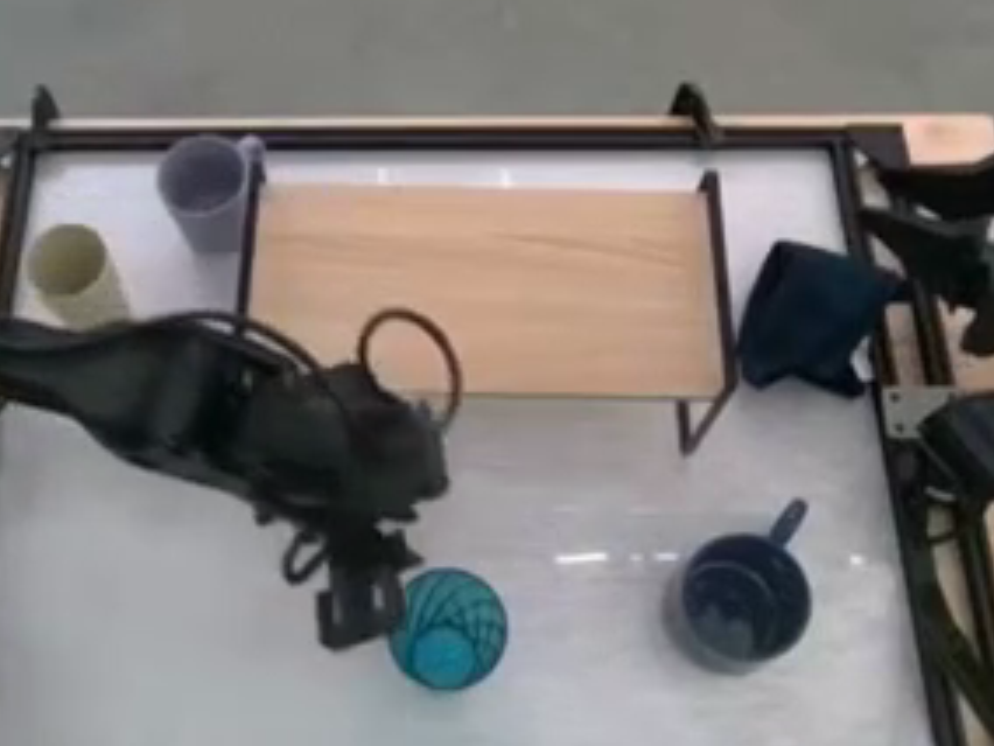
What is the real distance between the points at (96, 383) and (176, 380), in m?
0.044
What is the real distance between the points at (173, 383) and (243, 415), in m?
0.045
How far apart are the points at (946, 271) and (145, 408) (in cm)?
46.4
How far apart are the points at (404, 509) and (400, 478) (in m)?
0.184
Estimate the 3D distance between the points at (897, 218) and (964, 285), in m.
0.055
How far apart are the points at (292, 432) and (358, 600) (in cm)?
13.7
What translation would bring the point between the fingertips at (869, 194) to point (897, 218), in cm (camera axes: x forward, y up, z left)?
-3.4, -1.7, -0.3
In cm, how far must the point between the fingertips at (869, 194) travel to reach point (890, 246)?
4.1
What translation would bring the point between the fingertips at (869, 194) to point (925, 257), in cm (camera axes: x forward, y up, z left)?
-3.5, -4.0, -1.9
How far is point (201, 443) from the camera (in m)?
0.579
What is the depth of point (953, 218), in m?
0.706
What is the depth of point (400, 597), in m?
0.662
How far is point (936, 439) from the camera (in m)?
0.922
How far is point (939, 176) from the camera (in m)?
0.692
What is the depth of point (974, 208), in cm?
69.6
